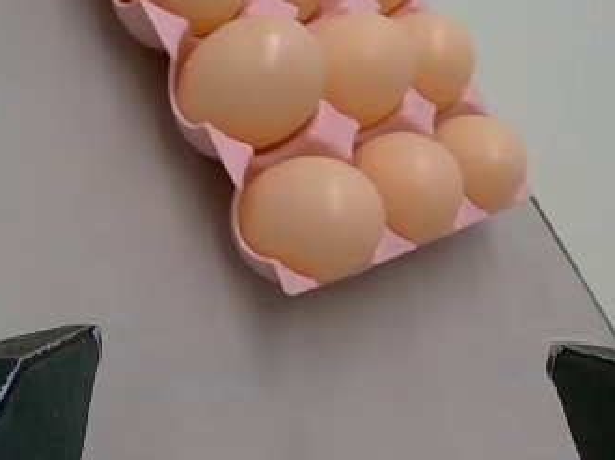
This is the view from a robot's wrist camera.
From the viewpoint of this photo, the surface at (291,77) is 24 cm away.
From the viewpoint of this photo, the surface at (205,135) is 23 cm away.
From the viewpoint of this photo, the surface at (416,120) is 28 cm away.
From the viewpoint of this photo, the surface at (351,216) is 23 cm away.
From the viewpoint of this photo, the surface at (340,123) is 26 cm away.
